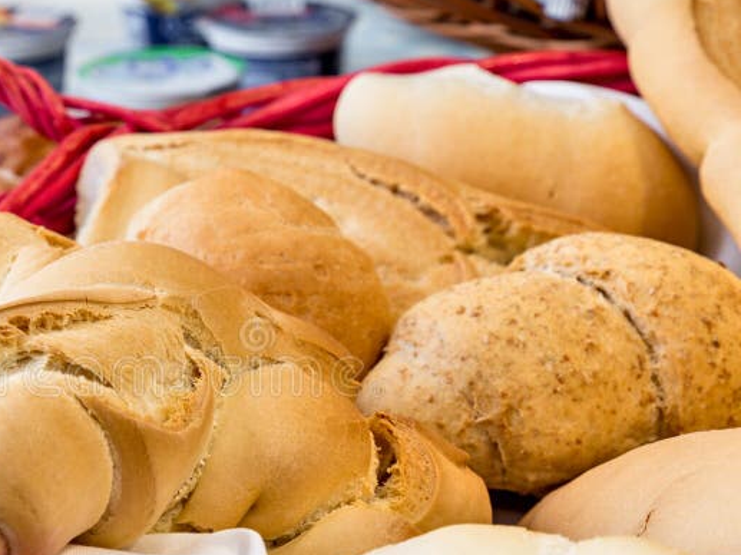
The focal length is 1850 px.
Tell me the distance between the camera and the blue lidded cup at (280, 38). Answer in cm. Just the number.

88.6

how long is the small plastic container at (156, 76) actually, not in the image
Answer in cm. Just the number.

7.8

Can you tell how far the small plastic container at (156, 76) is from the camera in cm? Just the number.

85.2

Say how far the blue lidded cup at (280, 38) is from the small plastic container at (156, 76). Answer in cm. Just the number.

7.2

